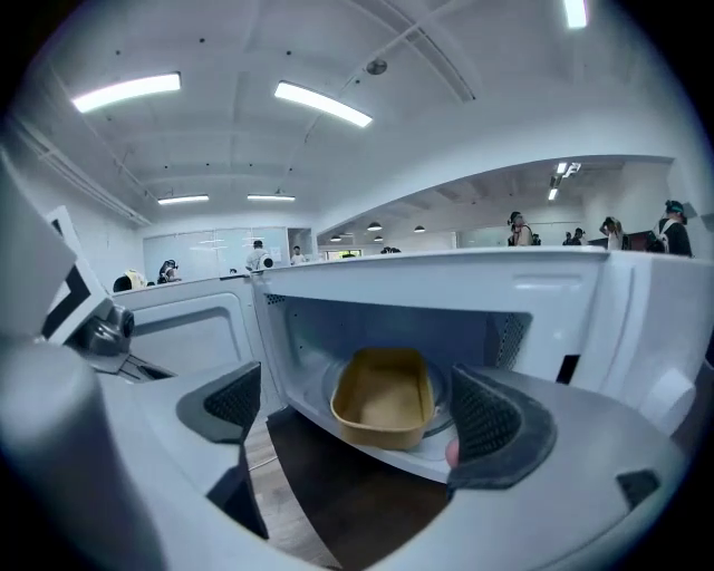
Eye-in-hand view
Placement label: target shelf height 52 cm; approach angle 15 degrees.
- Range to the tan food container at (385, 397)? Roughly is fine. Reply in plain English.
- Along the camera's viewing axis, the tan food container at (385, 397) is 0.2 m out.
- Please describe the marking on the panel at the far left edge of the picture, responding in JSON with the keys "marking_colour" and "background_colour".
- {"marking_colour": "black", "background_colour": "white"}
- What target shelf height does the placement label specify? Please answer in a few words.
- 52 cm.
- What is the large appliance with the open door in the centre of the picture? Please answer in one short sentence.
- It is a microwave oven.
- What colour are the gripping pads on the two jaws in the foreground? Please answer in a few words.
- Black or dark grey.
